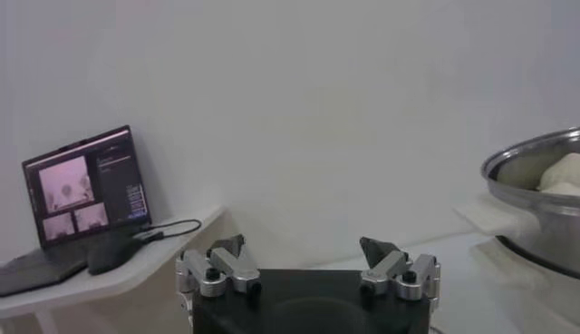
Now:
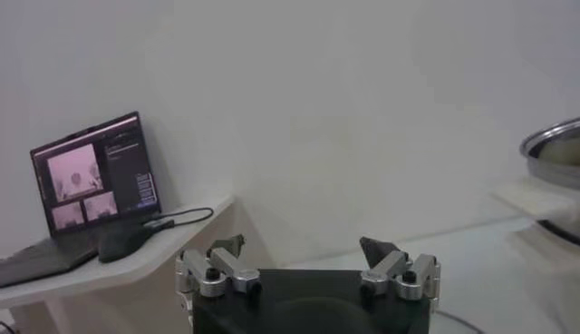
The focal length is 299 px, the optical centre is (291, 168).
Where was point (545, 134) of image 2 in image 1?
[504, 155]
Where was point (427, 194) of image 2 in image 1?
[407, 206]
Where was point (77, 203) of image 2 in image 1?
[68, 214]
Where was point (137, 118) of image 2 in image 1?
[128, 131]
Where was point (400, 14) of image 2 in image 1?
[379, 35]
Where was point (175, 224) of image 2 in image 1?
[164, 236]
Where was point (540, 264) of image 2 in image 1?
[495, 275]
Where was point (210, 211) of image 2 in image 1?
[198, 223]
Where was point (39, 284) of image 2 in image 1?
[29, 296]
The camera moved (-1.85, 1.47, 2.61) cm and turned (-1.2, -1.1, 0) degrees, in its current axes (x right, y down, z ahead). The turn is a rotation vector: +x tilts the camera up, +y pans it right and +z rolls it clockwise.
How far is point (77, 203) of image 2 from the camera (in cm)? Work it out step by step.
Match in image 1: (68, 214)
Lens distortion: small
Without the rotation = (68, 214) rotated by (1.2, 1.1, 0) degrees = (77, 207)
Parallax in y = 207 - 203 = 4 px, too small to triangulate
Depth by eye ≈ 77.0 cm
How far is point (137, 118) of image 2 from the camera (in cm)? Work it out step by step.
Match in image 1: (128, 131)
Lens distortion: small
Without the rotation = (128, 131) rotated by (1.2, 1.1, 0) degrees = (135, 125)
Parallax in y = 125 - 118 = 7 px, too small to triangulate
Depth by eye ≈ 70.9 cm
